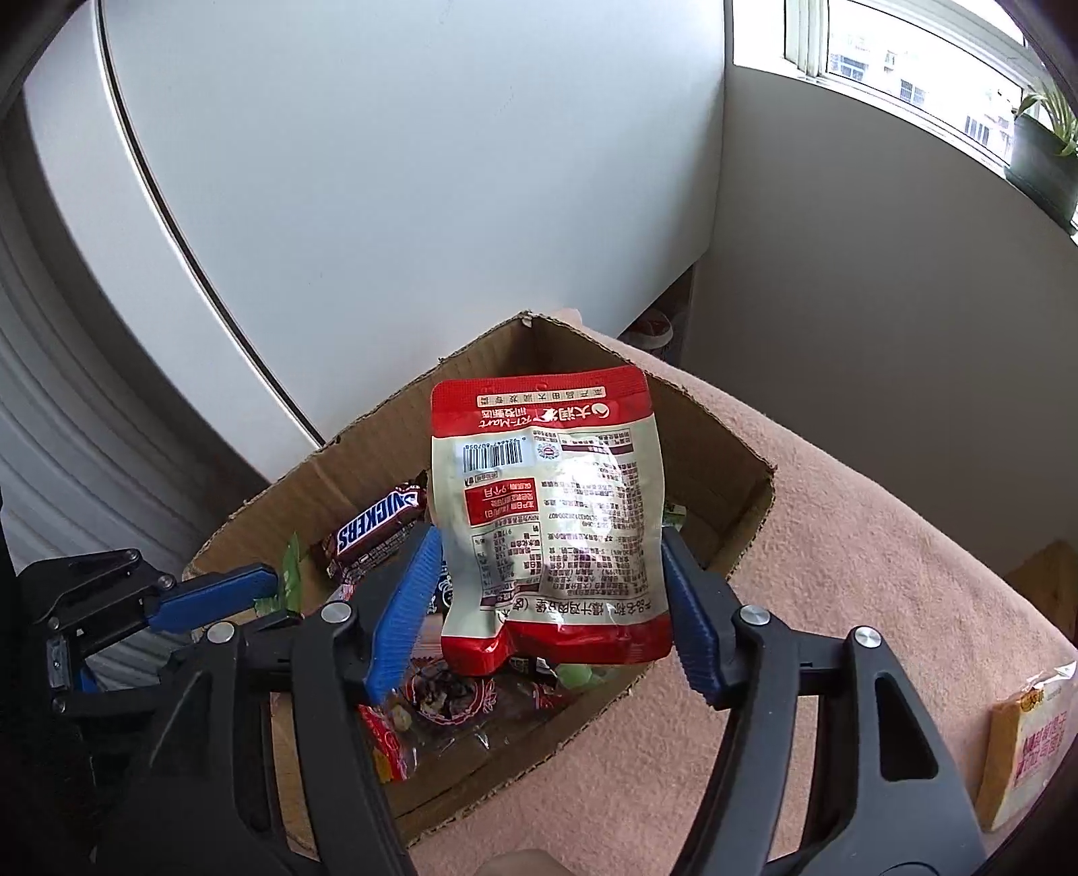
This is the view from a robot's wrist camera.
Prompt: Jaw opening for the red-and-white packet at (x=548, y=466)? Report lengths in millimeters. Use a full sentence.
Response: The red-and-white packet at (x=548, y=466) measures 64 mm across.

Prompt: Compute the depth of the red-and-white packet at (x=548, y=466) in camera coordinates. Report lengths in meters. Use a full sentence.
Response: In this image, the depth of the red-and-white packet at (x=548, y=466) is roughly 0.124 m.

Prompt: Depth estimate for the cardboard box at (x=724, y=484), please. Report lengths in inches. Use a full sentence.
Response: The cardboard box at (x=724, y=484) lies at roughly 7.3 in from the camera.

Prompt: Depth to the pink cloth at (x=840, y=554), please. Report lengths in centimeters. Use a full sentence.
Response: The depth of the pink cloth at (x=840, y=554) is 18.2 cm.

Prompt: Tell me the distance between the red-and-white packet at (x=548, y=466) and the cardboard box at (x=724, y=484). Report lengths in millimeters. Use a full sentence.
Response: The vector from the red-and-white packet at (x=548, y=466) to the cardboard box at (x=724, y=484) has a length of 108 mm.

